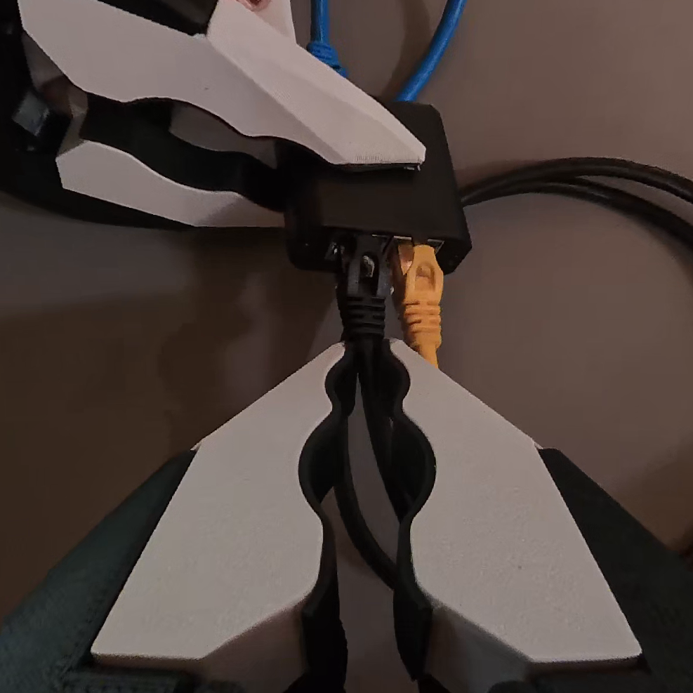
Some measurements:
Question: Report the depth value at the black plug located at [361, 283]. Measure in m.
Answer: 0.152 m

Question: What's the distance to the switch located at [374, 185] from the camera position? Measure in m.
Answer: 0.160 m

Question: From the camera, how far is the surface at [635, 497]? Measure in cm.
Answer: 17.1 cm

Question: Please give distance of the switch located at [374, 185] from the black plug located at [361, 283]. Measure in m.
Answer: 0.029 m

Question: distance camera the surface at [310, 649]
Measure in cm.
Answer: 7.1 cm

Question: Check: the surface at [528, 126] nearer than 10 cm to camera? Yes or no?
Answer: no

